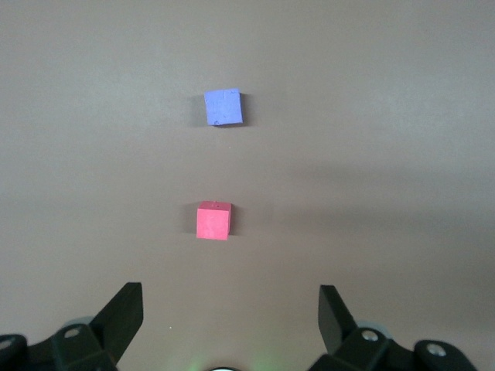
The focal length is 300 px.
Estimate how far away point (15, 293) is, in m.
0.665
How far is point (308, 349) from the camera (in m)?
0.687
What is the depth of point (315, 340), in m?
0.682
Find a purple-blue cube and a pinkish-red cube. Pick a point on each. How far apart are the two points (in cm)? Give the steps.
Purple-blue cube: at (224, 111), depth ≈ 53.2 cm
Pinkish-red cube: at (213, 214), depth ≈ 56.8 cm
Offset across the image ≈ 18.7 cm
Depth offset = 56.8 − 53.2 = 3.6 cm
Straight-line distance = √(offset across the image² + depth offset²) = √(18.7² + 3.6²) = 19.0 cm
